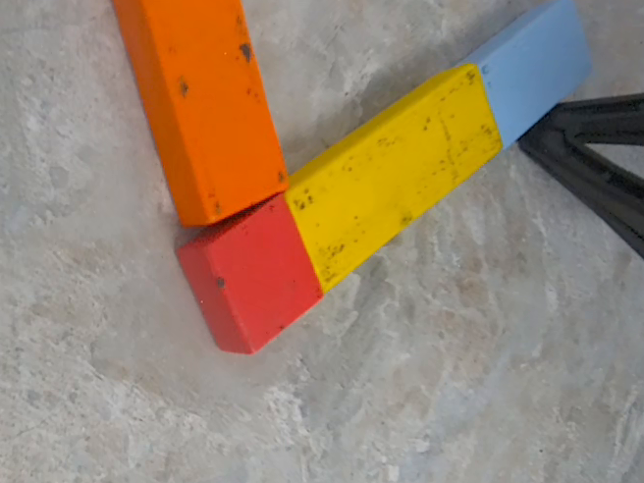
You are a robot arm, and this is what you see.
Tell me how far into the scene the red square near <251, 285> sits, measured from the camera. (in m)
Answer: 0.17 metres.
Let me know the depth of the spot at <131, 1>. (in m)
Answer: 0.16 metres.
Would you say the spot at <482, 15> lies more than 0.5 metres from where the camera is?
Answer: No.
Can you see whether the spot at <330, 201> or the spot at <457, 399> is farther from the camera?
Answer: The spot at <457, 399>.
The red square near <251, 285> is how far from the spot at <330, 201>? (in m)
Answer: 0.04 metres.
Estimate how far the spot at <116, 164> lies from the spot at <44, 13> in the physical scene. (in m)
Answer: 0.04 metres.
